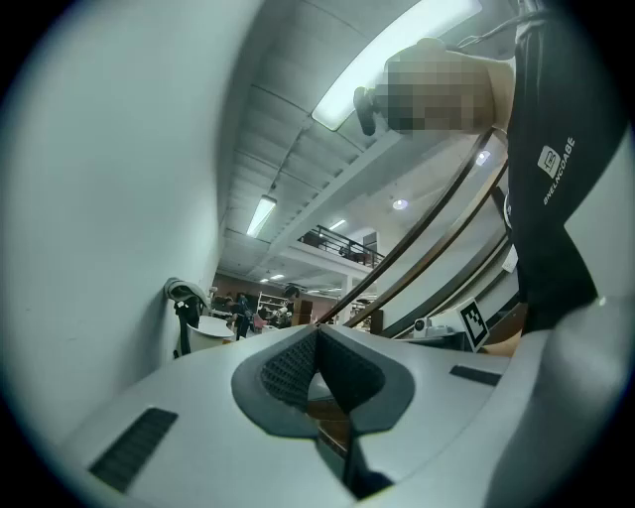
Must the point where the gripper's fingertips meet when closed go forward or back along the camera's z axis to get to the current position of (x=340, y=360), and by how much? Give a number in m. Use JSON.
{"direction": "back", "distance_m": 0.032}

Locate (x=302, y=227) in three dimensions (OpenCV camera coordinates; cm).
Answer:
(-24.4, -43.6, 239.6)

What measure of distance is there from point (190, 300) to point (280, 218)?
204.8 cm

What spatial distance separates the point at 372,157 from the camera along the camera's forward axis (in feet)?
3.92

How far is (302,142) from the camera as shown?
126.5cm

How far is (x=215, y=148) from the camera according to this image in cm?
89.0

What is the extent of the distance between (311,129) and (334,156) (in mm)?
374

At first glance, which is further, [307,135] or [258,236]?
[258,236]

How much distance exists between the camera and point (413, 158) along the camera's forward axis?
3.582 ft

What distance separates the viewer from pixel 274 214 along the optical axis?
2.49m

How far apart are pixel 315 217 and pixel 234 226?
197.1 cm

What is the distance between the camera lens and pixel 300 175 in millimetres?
1667

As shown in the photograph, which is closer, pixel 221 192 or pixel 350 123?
pixel 350 123

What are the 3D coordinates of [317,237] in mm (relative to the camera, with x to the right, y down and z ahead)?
(25, -511, 4490)

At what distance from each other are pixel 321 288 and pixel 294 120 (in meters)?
4.68

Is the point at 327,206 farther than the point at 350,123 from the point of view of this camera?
Yes

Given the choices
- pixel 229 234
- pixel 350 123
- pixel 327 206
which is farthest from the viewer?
pixel 229 234

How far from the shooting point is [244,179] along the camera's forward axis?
5.721ft

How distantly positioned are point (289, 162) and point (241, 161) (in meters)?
0.58

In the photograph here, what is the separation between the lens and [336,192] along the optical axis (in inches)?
64.24

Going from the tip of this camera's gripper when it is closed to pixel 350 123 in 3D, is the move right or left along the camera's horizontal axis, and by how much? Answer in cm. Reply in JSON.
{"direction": "right", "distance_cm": 28.3}

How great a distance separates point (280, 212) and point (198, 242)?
134.9 cm

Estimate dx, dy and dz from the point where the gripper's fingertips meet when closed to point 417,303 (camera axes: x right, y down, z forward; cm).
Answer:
(148.8, 67.5, 183.4)

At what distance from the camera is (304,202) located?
7.041 feet

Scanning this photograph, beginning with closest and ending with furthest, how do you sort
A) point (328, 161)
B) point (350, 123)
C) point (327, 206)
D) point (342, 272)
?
point (350, 123) < point (328, 161) < point (327, 206) < point (342, 272)

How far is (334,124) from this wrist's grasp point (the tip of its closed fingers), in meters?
1.13

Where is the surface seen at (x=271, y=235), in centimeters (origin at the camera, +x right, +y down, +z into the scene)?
(-101.7, -42.0, 323.6)
